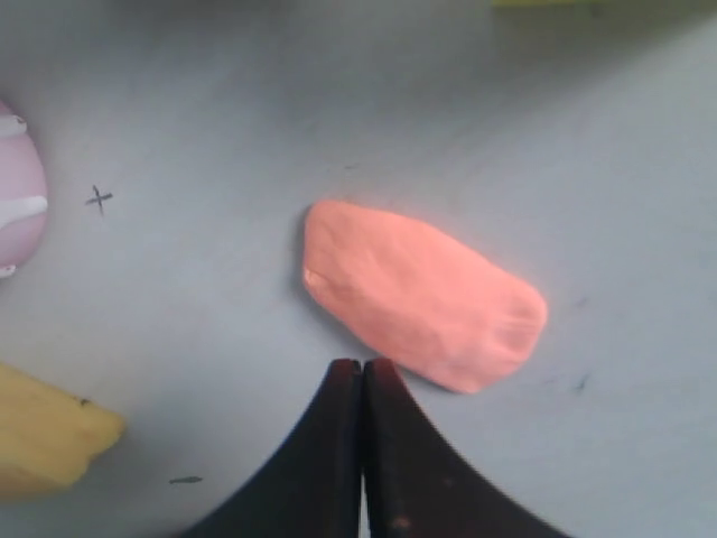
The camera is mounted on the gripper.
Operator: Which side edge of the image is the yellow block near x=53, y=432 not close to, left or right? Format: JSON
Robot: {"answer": "right"}
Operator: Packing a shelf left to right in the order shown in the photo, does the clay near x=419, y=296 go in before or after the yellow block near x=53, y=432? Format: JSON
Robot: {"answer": "after"}
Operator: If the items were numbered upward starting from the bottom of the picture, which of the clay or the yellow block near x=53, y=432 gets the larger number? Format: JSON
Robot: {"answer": "the clay"}
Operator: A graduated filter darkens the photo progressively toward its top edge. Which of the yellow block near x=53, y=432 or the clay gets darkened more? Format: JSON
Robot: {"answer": "the clay"}
